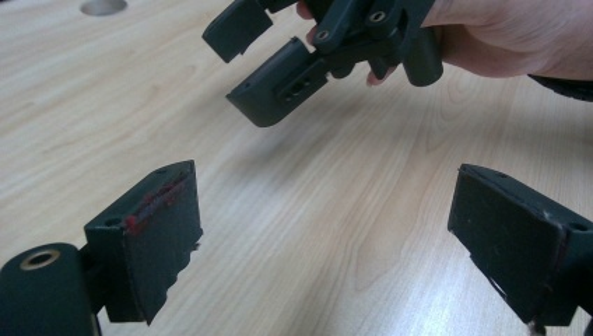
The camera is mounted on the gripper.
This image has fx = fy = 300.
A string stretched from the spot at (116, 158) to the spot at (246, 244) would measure 11.5 cm.
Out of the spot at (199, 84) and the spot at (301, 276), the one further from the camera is the spot at (199, 84).
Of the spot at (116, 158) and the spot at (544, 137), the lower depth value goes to the spot at (116, 158).
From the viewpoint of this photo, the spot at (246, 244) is 17.9 cm away.
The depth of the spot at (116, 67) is 27.9 cm.
